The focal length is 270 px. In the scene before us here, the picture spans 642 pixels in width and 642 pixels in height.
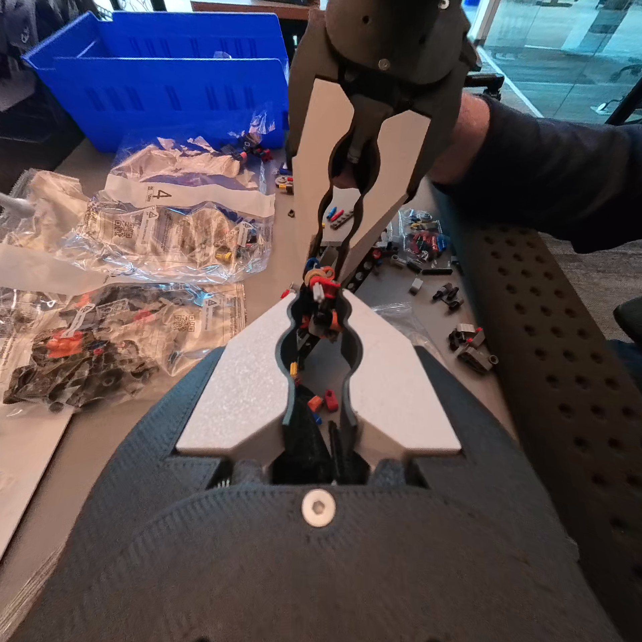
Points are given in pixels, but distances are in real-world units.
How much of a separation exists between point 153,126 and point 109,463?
0.455m

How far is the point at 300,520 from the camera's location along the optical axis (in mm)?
48

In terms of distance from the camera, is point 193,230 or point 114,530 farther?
point 193,230

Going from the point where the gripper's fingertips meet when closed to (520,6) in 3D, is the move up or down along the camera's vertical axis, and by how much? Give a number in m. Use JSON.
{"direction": "up", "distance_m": 3.412}

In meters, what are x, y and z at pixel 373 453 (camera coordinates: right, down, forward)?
(0.013, 0.034, 0.069)

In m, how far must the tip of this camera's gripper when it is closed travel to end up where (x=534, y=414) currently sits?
0.177

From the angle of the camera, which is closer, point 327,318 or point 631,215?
point 327,318

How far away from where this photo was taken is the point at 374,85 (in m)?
0.148

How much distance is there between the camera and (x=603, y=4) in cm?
275.3

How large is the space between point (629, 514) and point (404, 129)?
0.256 meters

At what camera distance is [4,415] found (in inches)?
7.44

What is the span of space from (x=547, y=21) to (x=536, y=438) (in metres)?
4.881

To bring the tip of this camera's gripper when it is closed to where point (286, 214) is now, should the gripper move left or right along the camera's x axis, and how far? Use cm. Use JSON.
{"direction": "left", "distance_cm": 4.2}

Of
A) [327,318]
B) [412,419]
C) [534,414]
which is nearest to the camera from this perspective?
[412,419]

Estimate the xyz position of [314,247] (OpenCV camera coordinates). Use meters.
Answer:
(-0.004, -0.041, 0.152)

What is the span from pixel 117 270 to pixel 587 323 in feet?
1.374

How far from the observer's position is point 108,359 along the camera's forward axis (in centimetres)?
20.5

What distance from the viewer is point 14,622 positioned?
0.137 metres

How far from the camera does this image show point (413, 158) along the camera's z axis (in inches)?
5.81

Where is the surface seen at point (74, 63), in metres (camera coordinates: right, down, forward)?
(-0.271, -0.284, 0.296)

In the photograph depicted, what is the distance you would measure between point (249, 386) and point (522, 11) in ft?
16.292

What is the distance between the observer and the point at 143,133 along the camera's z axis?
1.140 feet

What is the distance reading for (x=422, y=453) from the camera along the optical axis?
6.2 centimetres

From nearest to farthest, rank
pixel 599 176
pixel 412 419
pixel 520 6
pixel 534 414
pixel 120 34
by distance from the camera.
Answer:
1. pixel 412 419
2. pixel 534 414
3. pixel 599 176
4. pixel 120 34
5. pixel 520 6

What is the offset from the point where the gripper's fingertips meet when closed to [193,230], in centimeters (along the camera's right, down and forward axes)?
(-13.2, -7.8, 12.5)

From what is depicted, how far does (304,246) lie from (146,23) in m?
0.551

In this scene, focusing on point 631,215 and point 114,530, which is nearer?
point 114,530
